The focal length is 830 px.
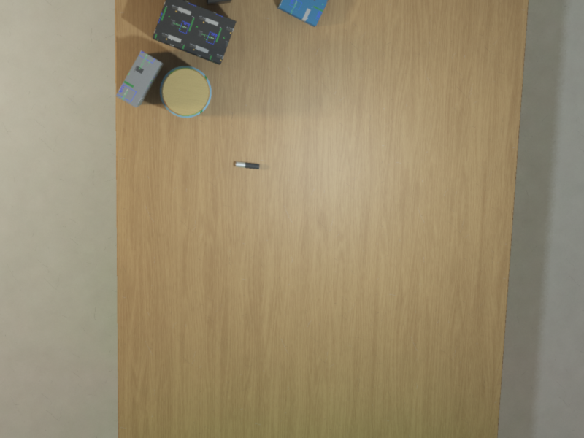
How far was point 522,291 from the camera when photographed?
2.477 metres

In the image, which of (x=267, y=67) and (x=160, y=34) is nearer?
(x=160, y=34)

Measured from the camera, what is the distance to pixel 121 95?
1328 millimetres

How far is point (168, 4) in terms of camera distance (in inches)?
55.85

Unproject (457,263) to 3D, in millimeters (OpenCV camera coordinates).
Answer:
(327, 87, 1635)

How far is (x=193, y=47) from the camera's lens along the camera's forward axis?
143.6cm

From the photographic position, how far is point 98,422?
2371 mm

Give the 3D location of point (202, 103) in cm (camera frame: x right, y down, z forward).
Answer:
(-15.2, -19.7, 140.7)

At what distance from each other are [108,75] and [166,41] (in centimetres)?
84.0

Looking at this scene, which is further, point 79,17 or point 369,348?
point 79,17

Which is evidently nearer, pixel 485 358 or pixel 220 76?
pixel 220 76

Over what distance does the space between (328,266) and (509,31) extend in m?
0.566

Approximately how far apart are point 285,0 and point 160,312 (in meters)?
0.625

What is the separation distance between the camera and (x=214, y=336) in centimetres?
159.5

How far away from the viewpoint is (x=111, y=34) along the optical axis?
220.1 cm

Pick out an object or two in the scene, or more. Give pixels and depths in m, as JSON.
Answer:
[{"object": "battery", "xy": [247, 165], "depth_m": 1.538}, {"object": "box", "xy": [194, 30], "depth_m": 1.431}, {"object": "jar", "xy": [185, 91], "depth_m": 1.400}]

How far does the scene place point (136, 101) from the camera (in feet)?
4.372

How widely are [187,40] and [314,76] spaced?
0.822ft
